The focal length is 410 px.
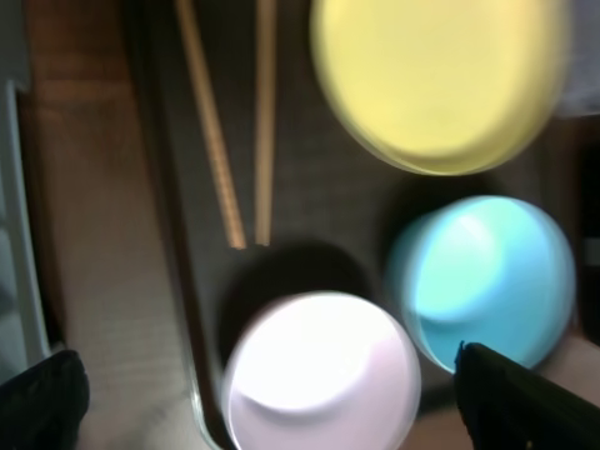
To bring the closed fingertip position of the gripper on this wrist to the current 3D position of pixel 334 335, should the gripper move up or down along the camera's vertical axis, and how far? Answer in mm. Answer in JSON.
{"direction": "down", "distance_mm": 43}

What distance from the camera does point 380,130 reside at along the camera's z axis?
0.29 meters

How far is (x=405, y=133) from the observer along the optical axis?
29.7cm

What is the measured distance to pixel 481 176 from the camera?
0.32 metres

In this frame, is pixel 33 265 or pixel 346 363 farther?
pixel 346 363

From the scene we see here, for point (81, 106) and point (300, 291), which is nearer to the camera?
point (81, 106)

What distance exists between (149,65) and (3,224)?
12.7cm

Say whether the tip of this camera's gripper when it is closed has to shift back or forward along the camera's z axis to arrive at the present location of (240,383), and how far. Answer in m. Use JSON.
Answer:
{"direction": "forward", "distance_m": 0.162}

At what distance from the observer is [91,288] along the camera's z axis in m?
0.24

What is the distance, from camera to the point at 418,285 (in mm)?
311

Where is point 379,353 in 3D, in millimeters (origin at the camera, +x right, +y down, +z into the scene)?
(52, 86, 278)

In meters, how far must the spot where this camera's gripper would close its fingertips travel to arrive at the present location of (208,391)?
0.20

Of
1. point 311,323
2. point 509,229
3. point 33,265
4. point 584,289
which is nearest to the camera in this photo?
point 33,265

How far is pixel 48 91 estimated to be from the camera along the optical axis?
0.745ft

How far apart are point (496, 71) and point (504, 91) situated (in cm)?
1.6

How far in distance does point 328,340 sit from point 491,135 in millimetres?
194

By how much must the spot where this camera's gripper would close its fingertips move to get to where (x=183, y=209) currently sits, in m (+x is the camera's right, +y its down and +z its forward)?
(-0.066, -0.044, 0.160)

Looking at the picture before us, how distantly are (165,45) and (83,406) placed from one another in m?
0.22

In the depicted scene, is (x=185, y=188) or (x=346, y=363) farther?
(x=346, y=363)

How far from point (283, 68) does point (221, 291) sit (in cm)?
15.4

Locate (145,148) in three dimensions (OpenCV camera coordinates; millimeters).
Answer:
(-97, -48, 246)

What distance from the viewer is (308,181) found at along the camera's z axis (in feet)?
0.92

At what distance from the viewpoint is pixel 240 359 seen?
0.23m

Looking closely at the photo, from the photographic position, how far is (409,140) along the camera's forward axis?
298mm

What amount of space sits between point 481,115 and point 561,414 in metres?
0.29

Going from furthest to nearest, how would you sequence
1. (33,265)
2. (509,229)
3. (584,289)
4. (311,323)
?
(584,289), (509,229), (311,323), (33,265)

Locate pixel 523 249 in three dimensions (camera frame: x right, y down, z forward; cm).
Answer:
(15.9, 1.8, 30.5)
